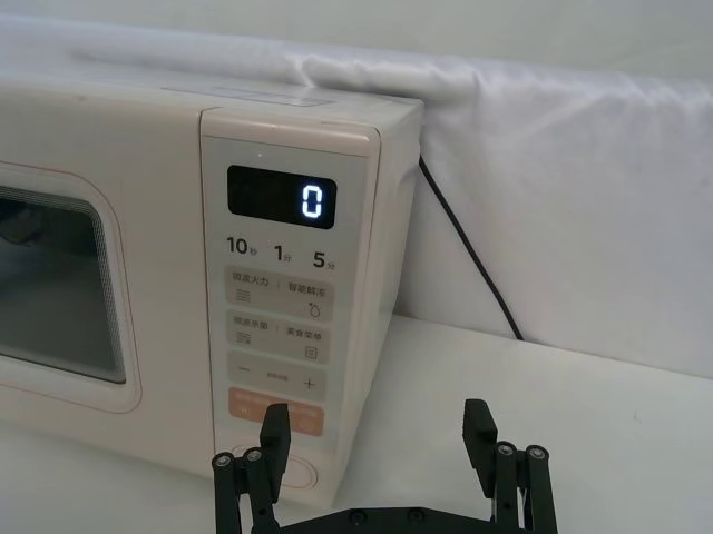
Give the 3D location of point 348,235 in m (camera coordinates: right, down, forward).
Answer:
(-0.006, -0.018, 0.204)

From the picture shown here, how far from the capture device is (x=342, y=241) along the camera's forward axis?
20.6 cm

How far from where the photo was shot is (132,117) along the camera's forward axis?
0.668ft

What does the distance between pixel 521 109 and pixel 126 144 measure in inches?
14.02

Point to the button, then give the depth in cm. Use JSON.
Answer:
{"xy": [303, 475], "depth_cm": 27.4}

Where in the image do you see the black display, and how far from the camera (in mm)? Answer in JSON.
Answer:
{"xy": [281, 197], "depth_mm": 203}

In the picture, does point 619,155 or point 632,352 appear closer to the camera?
point 619,155

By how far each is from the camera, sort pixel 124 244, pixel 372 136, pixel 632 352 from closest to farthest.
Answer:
pixel 372 136, pixel 124 244, pixel 632 352

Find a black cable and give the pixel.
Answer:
[470, 250]

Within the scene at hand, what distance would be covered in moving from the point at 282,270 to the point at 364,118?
0.287 ft

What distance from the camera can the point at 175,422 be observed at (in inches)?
11.05

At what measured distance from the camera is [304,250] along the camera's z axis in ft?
0.694

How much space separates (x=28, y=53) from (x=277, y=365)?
21.91 inches

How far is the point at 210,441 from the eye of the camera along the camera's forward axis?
280 millimetres

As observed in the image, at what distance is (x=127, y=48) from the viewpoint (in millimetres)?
496

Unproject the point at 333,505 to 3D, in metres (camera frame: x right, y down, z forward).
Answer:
(-0.019, 0.162, 0.305)

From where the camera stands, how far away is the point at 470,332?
53.6 centimetres

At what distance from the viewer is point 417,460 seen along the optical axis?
34.8 cm

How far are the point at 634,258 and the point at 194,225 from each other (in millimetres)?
436

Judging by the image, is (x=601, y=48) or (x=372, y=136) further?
(x=601, y=48)
